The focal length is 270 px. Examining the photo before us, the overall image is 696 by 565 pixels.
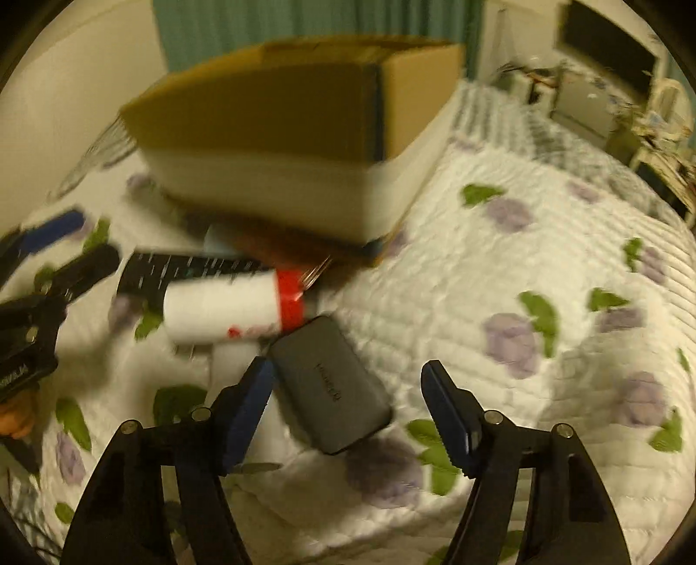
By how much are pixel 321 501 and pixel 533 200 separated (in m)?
0.28

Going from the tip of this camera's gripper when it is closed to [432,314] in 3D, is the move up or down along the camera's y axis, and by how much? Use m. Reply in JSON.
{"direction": "up", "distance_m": 0.023}

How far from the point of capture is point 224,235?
19.6 centimetres

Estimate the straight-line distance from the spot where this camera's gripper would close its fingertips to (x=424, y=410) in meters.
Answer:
0.05

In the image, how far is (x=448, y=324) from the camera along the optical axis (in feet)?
0.51

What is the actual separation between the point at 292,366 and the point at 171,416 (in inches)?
3.97

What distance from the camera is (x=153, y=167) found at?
15.4 centimetres

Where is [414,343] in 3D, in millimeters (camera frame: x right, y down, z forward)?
(39, 30, 153)

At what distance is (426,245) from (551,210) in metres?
0.14

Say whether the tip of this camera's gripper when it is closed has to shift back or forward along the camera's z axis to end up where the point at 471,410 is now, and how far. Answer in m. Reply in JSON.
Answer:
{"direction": "back", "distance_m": 0.053}

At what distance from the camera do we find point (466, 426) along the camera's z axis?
70mm

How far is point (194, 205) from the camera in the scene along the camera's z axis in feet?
0.56

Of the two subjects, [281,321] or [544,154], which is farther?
[544,154]

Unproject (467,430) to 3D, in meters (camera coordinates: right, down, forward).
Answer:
(0.037, 0.043, 0.068)

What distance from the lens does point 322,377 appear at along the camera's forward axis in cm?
12.6

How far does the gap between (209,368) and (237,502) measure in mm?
93

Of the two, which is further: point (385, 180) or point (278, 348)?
point (278, 348)

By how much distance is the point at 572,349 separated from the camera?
0.14 m

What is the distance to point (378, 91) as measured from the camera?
6.8cm

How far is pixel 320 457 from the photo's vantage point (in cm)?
12.5

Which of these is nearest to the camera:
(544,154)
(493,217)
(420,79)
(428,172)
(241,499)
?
(420,79)

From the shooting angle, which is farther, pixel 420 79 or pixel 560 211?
pixel 560 211

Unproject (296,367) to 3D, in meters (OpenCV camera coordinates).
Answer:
(-0.026, 0.038, 0.129)

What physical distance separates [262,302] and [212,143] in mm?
89

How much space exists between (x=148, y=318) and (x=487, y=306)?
0.26 meters

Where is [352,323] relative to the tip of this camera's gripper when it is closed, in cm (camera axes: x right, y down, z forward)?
(0.2, -1.7, 3.8)

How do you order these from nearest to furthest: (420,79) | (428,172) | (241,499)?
(420,79)
(241,499)
(428,172)
